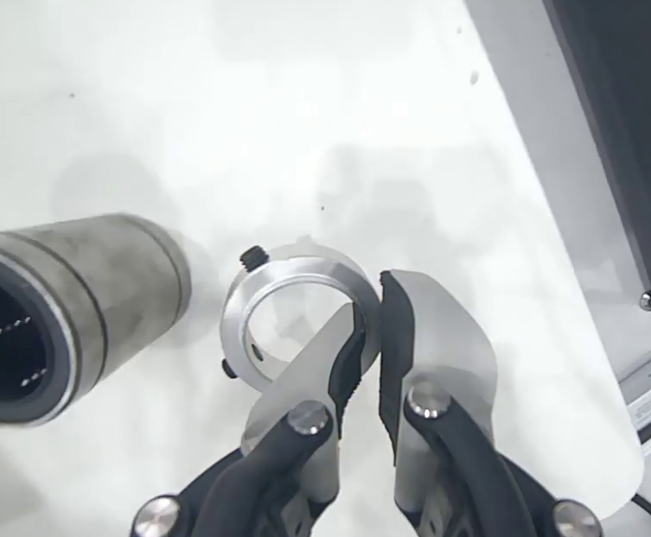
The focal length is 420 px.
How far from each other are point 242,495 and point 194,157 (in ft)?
0.410

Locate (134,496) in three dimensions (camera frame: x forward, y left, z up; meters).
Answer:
(0.198, 0.094, -0.111)

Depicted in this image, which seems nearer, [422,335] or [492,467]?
[492,467]

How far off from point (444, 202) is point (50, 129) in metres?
0.147

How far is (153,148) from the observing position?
0.161m

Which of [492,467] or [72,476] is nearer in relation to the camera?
[492,467]

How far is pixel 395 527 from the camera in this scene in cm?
18.6

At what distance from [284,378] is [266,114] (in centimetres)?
9.8

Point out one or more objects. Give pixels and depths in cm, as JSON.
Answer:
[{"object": "shaft collar", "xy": [293, 268], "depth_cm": 12.7}]

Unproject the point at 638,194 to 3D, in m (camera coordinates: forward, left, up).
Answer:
(0.637, -0.526, 0.131)

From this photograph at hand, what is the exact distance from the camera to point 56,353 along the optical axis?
0.106m

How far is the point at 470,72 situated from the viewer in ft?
0.460

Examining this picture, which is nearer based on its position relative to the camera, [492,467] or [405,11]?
[492,467]

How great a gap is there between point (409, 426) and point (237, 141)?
0.391ft

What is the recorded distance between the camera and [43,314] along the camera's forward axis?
10.4 centimetres

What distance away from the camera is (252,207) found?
161mm

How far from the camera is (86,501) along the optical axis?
0.203 meters

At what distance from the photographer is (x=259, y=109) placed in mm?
153
